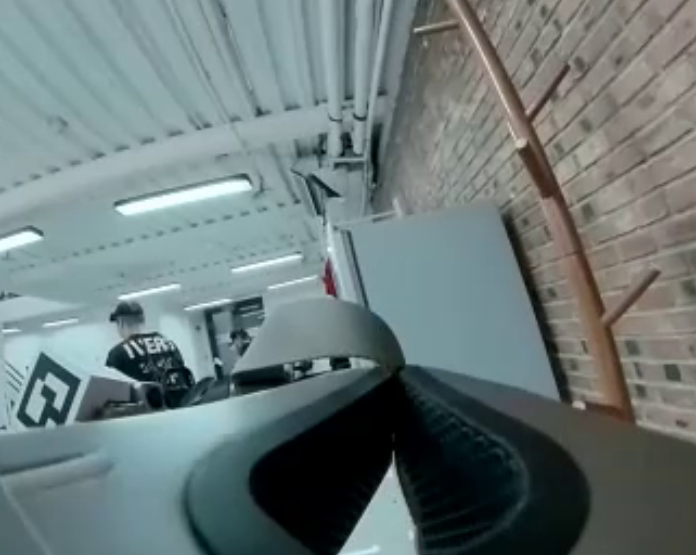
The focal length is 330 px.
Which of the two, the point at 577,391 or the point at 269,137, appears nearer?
the point at 577,391

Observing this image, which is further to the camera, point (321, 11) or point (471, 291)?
point (321, 11)

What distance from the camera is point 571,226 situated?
324 millimetres

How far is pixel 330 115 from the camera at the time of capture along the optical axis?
196.3 cm

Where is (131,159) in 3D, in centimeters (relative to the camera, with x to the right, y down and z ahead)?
(-180.4, -88.2, 238.4)

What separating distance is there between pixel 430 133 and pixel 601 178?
1.09 m

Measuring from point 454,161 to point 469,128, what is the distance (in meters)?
0.23

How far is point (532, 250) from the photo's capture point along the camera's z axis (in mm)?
921

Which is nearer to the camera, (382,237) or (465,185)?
(382,237)

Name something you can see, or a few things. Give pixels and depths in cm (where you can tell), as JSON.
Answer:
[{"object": "strap", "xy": [324, 324]}, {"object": "coat rack", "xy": [556, 224], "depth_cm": 33.5}]

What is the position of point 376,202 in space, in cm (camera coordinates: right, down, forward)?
(29.6, -80.9, 347.1)

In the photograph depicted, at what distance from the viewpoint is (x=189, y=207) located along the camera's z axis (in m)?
3.70

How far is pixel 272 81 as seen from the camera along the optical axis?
2040 millimetres

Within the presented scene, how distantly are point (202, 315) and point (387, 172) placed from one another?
3.73 metres

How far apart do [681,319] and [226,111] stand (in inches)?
99.09

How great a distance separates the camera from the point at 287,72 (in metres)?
1.98

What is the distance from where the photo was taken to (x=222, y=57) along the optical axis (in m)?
1.74

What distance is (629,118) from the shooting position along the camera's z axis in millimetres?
428
